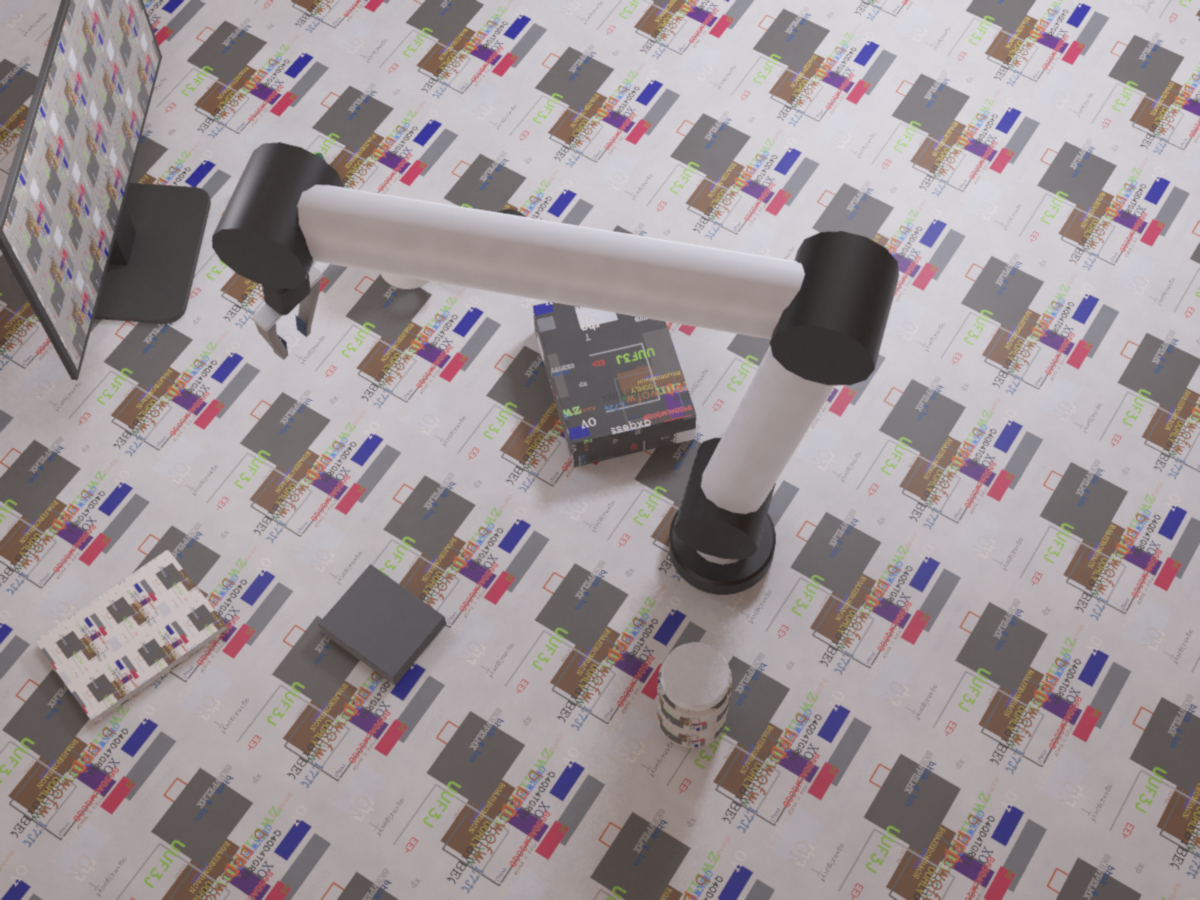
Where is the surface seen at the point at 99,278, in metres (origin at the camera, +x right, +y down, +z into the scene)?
(-0.637, -0.218, 2.266)

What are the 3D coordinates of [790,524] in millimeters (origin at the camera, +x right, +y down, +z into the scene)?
(238, 93, 2223)

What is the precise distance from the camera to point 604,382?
224.7cm

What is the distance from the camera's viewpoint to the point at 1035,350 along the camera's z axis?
2.336m

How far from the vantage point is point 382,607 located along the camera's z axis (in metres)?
2.149

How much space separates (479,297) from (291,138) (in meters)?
0.383

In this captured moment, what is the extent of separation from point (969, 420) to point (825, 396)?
0.570 meters

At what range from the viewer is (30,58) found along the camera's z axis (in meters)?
2.586

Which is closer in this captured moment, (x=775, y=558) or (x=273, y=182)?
(x=273, y=182)

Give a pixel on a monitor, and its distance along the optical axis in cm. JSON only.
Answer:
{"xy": [89, 184], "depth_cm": 220.4}

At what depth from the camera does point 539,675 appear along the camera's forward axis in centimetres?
213.3

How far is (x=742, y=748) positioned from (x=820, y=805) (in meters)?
0.111

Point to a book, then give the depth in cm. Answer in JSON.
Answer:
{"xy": [131, 636], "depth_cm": 214.5}

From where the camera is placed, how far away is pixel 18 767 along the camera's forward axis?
82.19 inches

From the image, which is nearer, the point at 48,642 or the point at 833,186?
the point at 48,642

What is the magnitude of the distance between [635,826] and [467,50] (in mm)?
1169

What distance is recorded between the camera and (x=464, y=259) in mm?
1713

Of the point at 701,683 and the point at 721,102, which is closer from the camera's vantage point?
the point at 701,683

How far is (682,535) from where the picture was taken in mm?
2082
